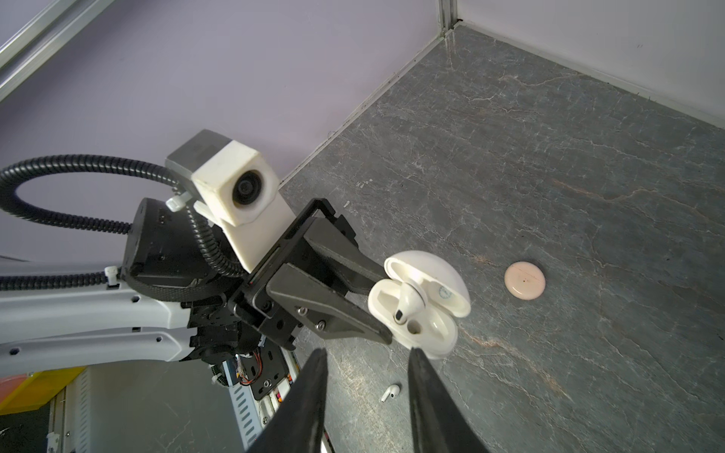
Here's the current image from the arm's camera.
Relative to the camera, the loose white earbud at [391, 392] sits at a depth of 0.366 metres.
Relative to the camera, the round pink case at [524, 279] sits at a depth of 0.351 metres.
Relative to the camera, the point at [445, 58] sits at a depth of 0.590 metres.
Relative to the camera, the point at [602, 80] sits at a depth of 0.443 metres.
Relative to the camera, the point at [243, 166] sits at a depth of 0.123 metres.
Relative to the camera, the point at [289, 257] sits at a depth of 0.169 metres.
